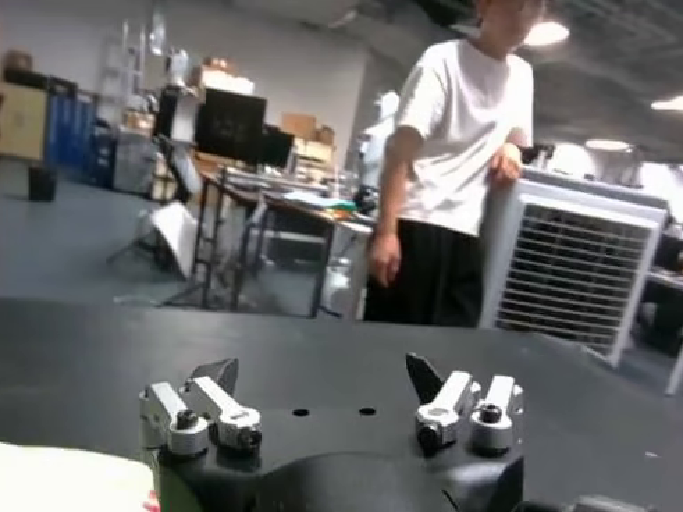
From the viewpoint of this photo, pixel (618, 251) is 1.48 m away.
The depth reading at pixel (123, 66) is 6.92 m.
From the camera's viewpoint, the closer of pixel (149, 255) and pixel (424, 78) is pixel (424, 78).
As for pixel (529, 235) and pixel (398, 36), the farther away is pixel (398, 36).
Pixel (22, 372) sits 0.41 m from the camera.
